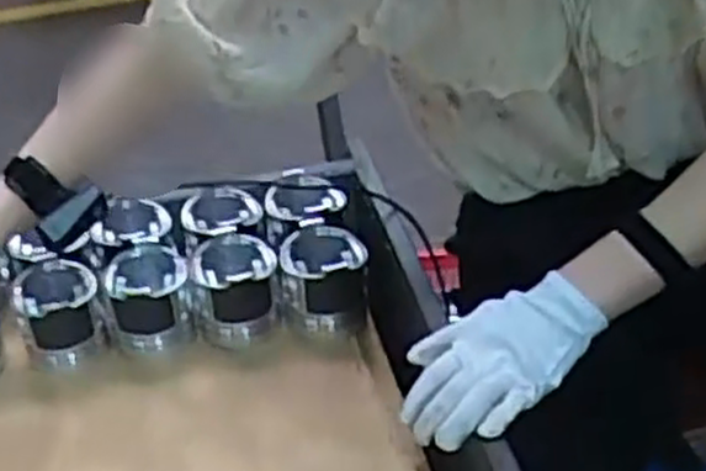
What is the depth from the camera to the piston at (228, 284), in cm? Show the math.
Opposite edges: (233, 232), (233, 349)
Real span across the line of sight ~ 11.8 cm
Span in pixels = 349 - 232 = 117 px
Focal length ~ 990 px
Distance from the camera = focal length * real span / span in pixels = 990 * 11.8 / 117 = 99.8 cm
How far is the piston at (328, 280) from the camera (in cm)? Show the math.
Opposite edges: (323, 224), (323, 334)
Real span across the line of sight ~ 11.2 cm
Span in pixels = 334 - 224 = 110 px
Distance from the camera = focal length * real span / span in pixels = 990 * 11.2 / 110 = 100.8 cm
